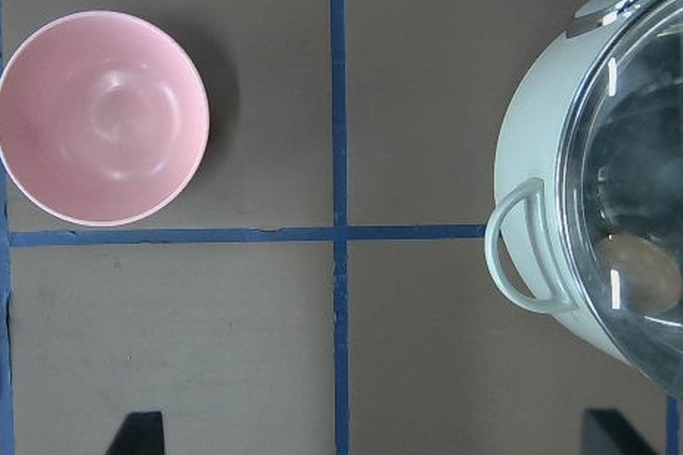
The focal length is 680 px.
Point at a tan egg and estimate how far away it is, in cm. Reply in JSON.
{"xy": [651, 288], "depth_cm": 41.9}
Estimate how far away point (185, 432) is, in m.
0.49
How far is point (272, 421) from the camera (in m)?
0.49
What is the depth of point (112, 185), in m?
0.47
